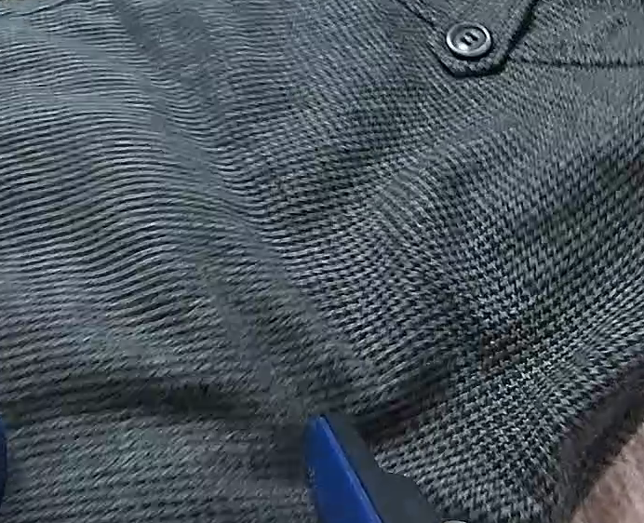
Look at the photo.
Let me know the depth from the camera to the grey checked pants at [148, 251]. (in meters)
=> 0.138 m.
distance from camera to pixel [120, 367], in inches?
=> 4.6 in.
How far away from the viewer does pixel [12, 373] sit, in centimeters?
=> 11.4 cm.
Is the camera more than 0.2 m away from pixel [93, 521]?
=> No.
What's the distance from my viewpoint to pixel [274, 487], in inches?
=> 4.5 in.
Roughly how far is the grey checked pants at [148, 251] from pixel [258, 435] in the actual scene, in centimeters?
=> 5.3 cm.
